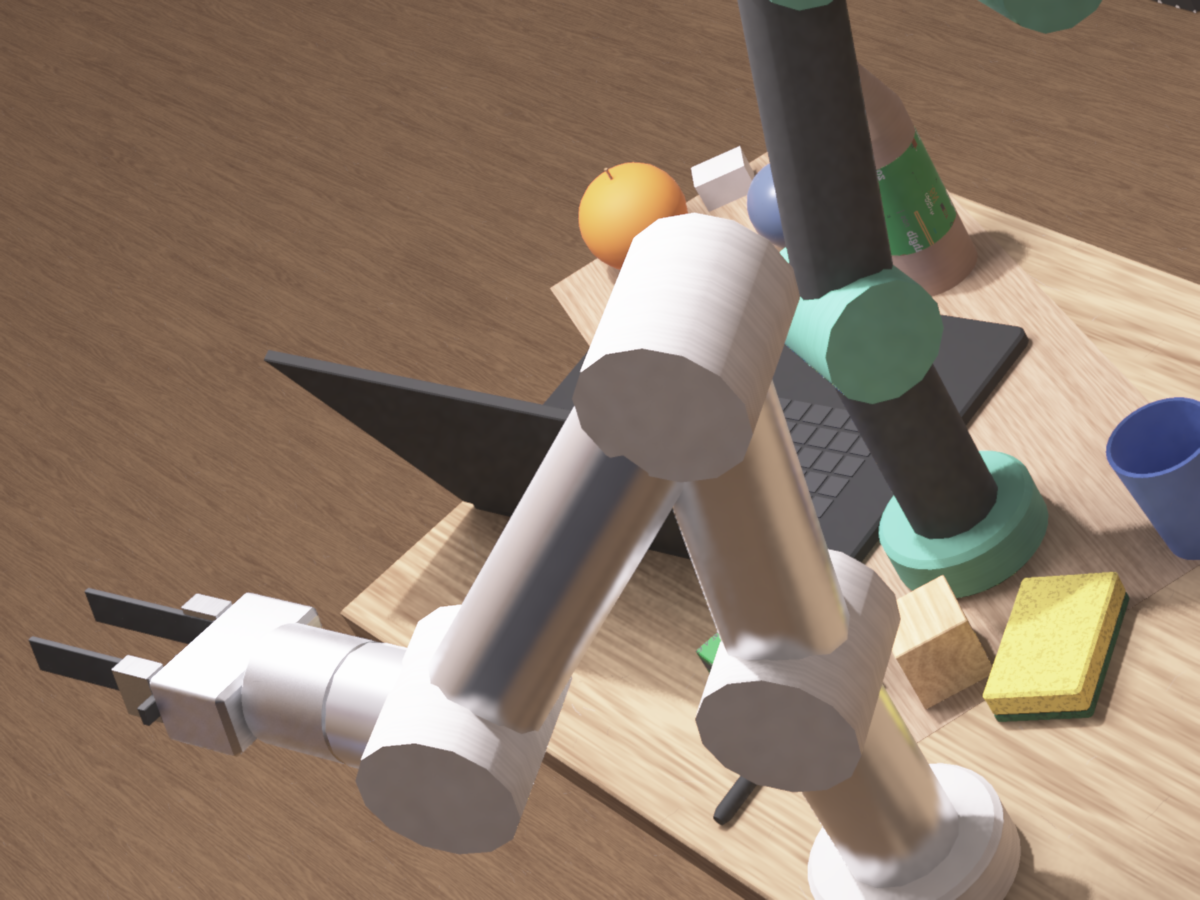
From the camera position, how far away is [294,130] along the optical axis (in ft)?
15.740

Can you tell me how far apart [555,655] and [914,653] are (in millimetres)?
340

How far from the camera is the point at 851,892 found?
1.934 meters

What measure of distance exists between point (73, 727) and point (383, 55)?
4.160 ft

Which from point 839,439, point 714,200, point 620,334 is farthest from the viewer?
point 714,200

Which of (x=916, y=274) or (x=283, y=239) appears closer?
(x=916, y=274)

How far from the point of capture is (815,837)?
6.665 ft

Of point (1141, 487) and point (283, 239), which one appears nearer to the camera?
point (1141, 487)

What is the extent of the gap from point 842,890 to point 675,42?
268.5cm

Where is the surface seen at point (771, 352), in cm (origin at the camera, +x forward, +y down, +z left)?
(169.0, -4.8, -8.5)

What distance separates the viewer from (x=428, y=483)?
158.35 inches

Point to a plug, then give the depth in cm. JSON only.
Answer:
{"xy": [733, 800], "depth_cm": 207.2}

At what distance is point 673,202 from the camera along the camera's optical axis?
2.515m

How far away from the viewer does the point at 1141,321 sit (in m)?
2.247

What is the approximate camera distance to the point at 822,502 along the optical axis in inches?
88.06

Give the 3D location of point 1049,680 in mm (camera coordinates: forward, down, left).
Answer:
(2003, 135, -264)

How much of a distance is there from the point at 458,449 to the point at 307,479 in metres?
1.886

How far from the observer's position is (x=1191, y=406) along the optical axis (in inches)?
80.24
